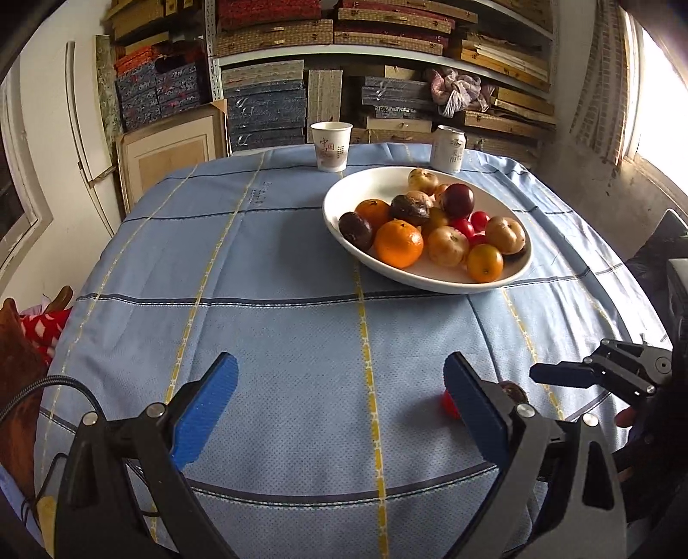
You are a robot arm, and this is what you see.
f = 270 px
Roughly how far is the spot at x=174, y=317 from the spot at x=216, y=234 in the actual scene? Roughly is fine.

about 13 centimetres

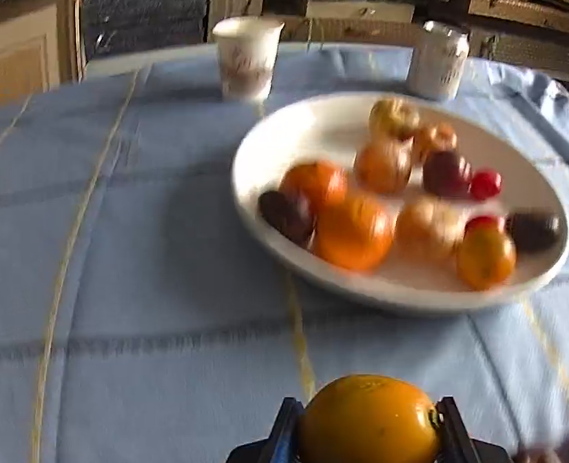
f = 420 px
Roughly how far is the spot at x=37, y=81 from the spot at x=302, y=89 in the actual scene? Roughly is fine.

about 95 centimetres

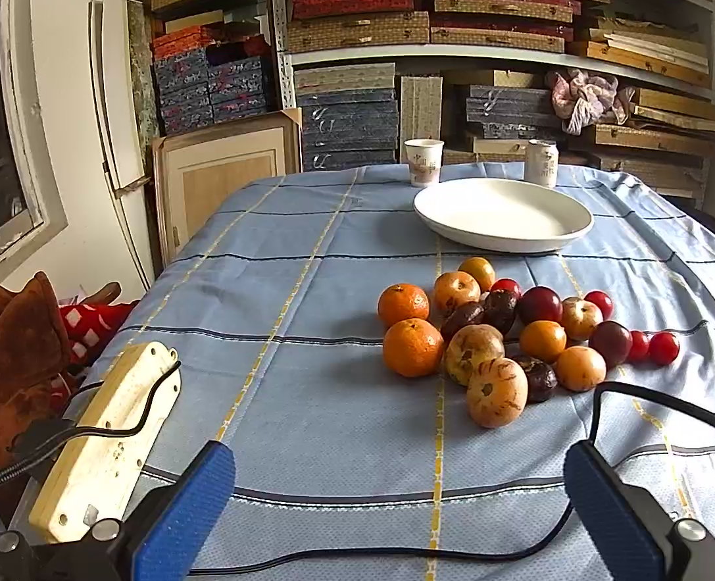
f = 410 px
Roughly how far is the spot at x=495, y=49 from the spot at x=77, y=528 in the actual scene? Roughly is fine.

about 169 centimetres

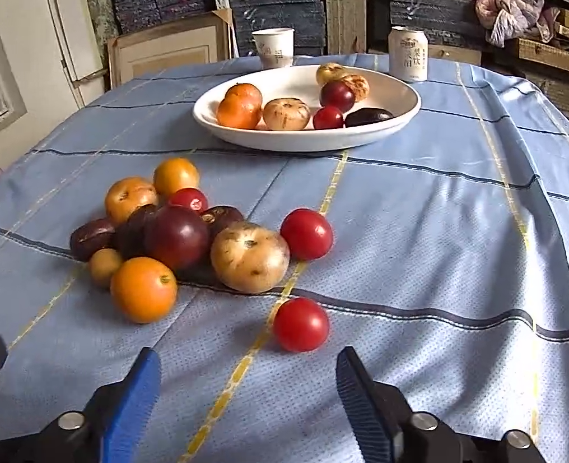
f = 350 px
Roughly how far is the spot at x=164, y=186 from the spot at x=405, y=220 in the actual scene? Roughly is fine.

about 18 centimetres

